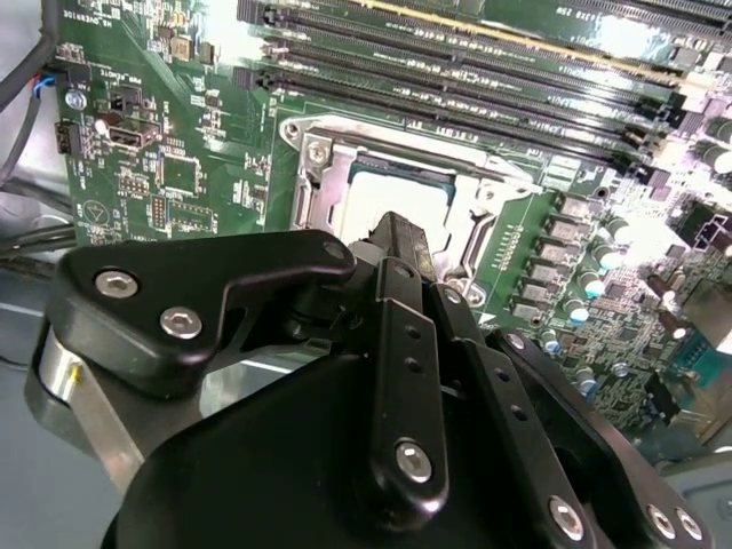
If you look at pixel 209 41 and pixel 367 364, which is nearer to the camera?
pixel 367 364

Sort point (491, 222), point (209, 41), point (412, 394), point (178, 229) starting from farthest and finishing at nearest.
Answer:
point (178, 229) → point (491, 222) → point (209, 41) → point (412, 394)

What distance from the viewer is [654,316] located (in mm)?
206

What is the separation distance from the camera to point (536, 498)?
0.065 meters

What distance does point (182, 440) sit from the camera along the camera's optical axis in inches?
2.34

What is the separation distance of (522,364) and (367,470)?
62 mm

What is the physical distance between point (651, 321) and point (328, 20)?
18.9cm

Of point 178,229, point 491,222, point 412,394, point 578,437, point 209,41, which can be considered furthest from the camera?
point 178,229

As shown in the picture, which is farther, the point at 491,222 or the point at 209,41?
the point at 491,222

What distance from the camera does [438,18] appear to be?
0.153m

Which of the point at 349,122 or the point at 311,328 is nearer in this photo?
the point at 311,328

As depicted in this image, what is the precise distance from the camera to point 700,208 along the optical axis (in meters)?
0.177

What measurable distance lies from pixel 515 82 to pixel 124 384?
15.4 cm

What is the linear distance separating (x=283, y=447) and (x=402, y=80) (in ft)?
0.456

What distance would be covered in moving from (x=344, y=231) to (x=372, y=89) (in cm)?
5.7

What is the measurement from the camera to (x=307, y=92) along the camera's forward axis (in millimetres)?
168

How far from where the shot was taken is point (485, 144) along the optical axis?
173mm

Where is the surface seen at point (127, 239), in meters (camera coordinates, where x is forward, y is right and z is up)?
(0.213, -0.112, 0.015)

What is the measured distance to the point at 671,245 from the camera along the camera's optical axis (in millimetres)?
188

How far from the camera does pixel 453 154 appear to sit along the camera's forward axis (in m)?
0.176

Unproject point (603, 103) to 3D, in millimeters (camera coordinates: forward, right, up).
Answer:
(161, 86, 60)

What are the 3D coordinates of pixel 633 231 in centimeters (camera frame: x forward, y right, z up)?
(17.9, 10.7, 1.6)

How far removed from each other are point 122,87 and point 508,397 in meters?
0.179
